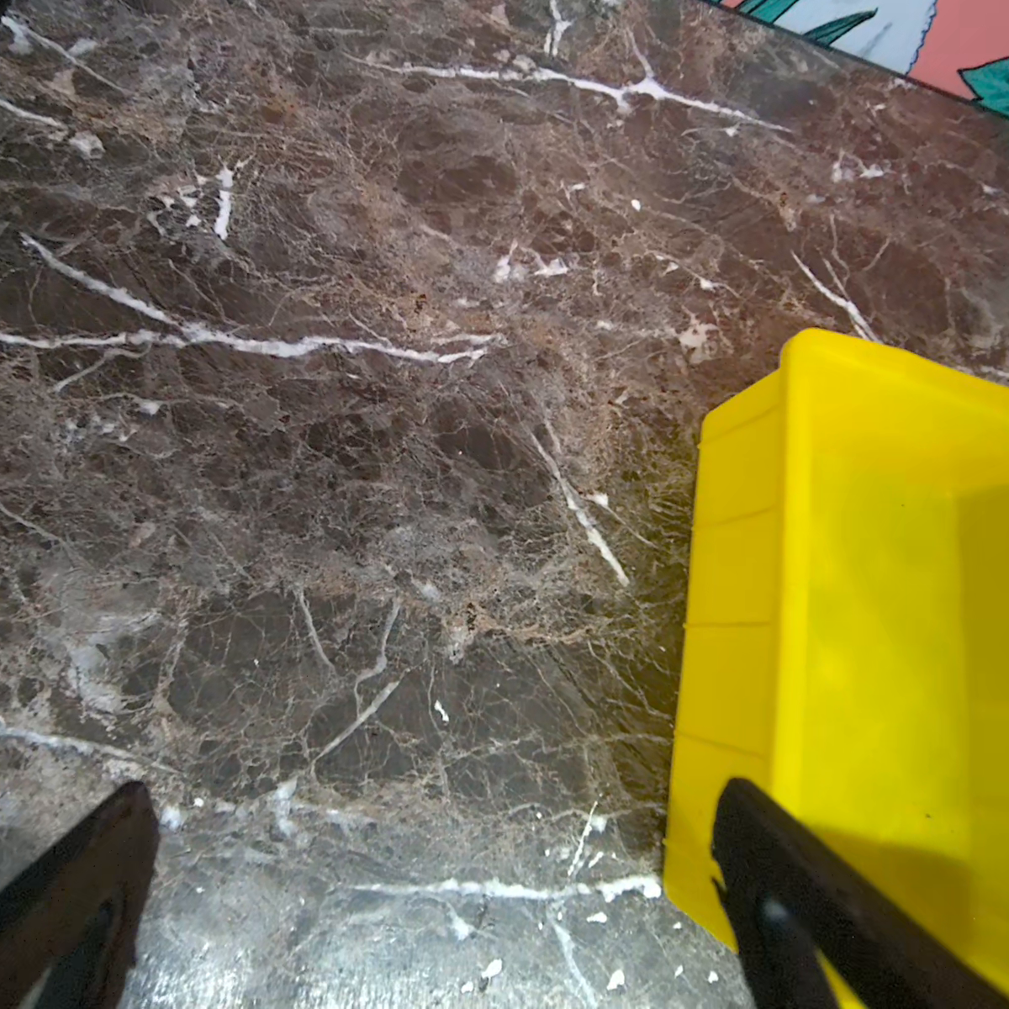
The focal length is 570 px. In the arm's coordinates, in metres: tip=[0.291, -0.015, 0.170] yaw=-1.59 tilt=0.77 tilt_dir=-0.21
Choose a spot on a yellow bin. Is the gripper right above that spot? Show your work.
Yellow bin: pixel (921, 653)
Spot straight below the gripper: (357, 722)
Offset right in the image: about 0.294 m
Offset up in the image: about 0.027 m
Image right, in the arm's axes = (cos(yaw), sin(yaw)) = (cos(-1.59), sin(-1.59)) = (-0.019, -1.000)
Image up, in the arm's axes = (-sin(yaw), cos(yaw)) = (1.000, -0.019)
Move = offset right * image right + offset up * image up = 0.294 * (-0.019, -1.000) + 0.027 * (1.000, -0.019) = (0.021, -0.295) m
New position = tip + move = (0.291, -0.015) + (0.021, -0.295) = (0.312, -0.310) m
Distance to move = sqrt(0.021^2 + (-0.295)^2) = 0.296 m
Lined up (within 0.02 m)? 0.296 >= 0.02, so no
